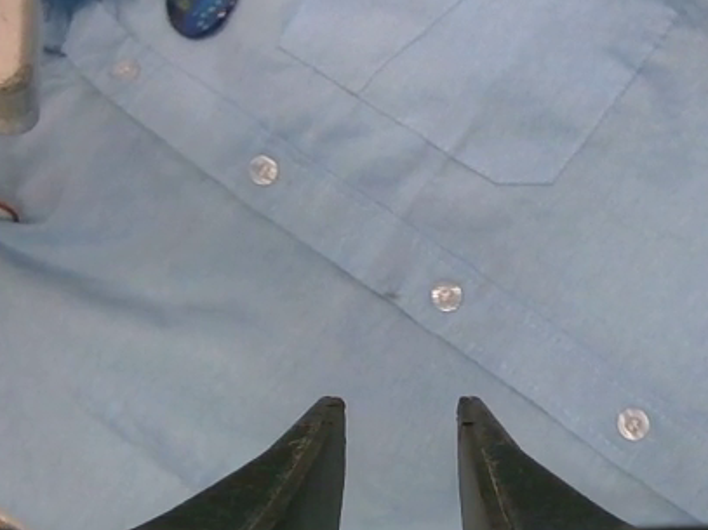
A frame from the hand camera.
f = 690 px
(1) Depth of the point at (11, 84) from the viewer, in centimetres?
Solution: 17.1 centimetres.
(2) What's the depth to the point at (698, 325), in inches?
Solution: 9.4 inches.
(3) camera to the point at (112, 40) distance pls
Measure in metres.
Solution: 0.321 metres.
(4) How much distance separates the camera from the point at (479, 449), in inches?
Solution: 4.2 inches.
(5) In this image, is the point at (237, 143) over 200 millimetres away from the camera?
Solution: Yes.
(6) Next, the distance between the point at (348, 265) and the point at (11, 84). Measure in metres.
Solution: 0.141 metres.
